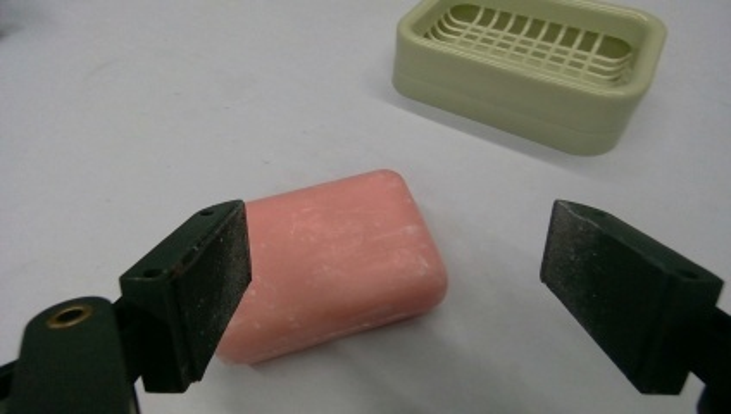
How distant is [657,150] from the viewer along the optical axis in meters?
0.179

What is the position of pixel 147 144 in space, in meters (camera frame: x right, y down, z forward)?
(-0.116, -0.033, 0.198)

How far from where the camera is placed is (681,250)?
146 millimetres

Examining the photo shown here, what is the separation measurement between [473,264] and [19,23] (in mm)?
383

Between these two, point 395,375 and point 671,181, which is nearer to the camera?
point 395,375

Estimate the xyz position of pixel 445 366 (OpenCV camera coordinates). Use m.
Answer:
(0.027, 0.053, 0.125)

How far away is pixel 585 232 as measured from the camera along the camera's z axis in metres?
0.083

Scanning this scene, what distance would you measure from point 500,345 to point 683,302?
73mm

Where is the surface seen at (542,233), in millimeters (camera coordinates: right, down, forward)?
(73, 11, 154)

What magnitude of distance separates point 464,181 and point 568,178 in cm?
4.7

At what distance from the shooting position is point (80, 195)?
179mm

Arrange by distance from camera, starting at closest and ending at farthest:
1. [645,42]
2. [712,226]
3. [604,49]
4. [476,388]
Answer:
1. [476,388]
2. [712,226]
3. [645,42]
4. [604,49]

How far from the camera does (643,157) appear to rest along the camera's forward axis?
0.579 feet

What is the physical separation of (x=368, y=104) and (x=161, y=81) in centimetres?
13.3

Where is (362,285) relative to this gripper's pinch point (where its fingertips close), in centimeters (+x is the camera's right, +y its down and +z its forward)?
(-0.9, 1.8, 0.3)

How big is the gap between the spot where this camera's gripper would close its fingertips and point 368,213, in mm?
20

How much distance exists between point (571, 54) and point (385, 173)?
0.139 metres

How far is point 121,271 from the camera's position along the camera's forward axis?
0.502 feet

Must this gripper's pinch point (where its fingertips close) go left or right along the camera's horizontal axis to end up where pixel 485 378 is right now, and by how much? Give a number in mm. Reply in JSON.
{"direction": "right", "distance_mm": 31}

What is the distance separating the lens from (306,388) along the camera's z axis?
0.403 feet

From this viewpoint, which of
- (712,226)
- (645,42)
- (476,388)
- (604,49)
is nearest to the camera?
(476,388)

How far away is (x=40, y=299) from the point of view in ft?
0.482

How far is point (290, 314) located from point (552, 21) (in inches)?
8.45

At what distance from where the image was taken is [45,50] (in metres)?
0.263

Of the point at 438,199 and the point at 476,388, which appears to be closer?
the point at 476,388

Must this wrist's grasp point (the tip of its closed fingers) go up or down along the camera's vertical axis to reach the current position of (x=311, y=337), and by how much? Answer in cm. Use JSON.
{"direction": "down", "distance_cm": 3.4}

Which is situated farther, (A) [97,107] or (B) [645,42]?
(A) [97,107]
